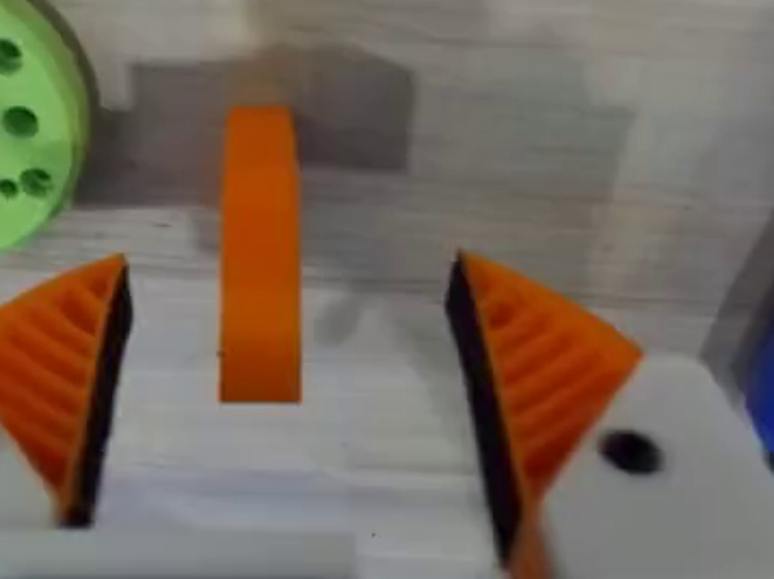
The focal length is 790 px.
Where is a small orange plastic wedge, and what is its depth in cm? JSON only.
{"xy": [260, 202], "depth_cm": 19.9}
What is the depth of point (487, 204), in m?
0.262
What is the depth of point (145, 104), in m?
0.240
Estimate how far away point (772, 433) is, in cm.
27.4
